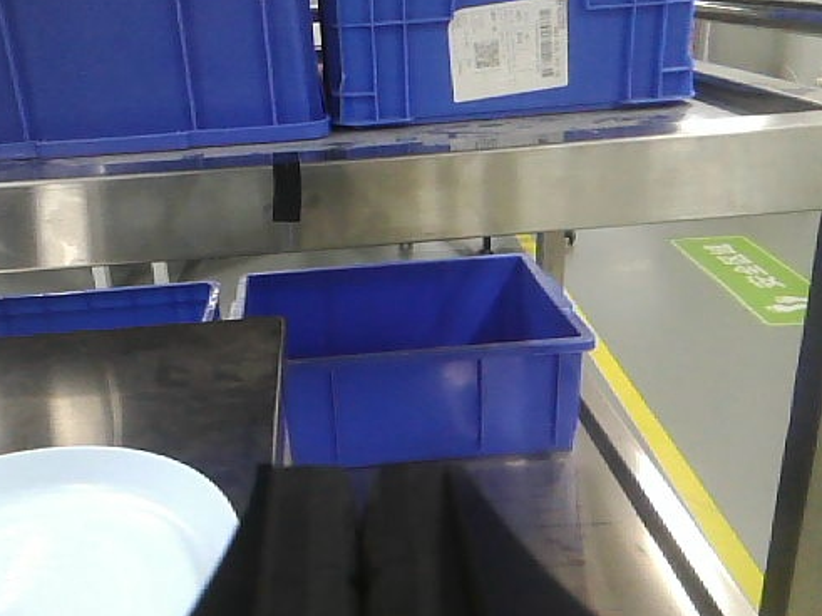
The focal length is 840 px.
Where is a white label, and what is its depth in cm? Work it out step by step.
Position in the image: (506, 46)
Edges: (451, 56), (567, 40)
Size in the image = √((567 - 451)² + (56 - 40)²) = 117 px
Physical size ≈ 9.7 cm
Distance from the camera = focal length · physical size / size in the image = 840 · 9.7 / 117 = 69.6 cm
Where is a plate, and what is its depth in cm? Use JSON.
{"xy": [14, 590], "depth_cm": 31.7}
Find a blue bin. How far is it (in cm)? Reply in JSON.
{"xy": [111, 37], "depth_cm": 66.5}
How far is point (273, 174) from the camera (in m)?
0.525
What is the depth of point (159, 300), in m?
1.382
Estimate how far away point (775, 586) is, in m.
0.704
